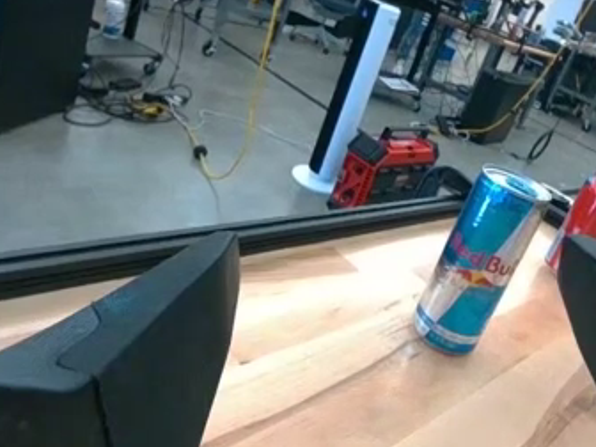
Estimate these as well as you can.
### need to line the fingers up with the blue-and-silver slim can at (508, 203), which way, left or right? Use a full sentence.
In the photo, the blue-and-silver slim can at (508, 203) is found to the right of the gripper.

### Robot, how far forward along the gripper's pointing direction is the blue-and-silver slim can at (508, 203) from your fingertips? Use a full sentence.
Along the gripper's pointing direction, the blue-and-silver slim can at (508, 203) lies ahead of the fingertips by 250 mm.

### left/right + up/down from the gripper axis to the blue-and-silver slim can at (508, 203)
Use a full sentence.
The alignment correction needed for the blue-and-silver slim can at (508, 203) in the end effector's frame is 94 mm right and 102 mm down.

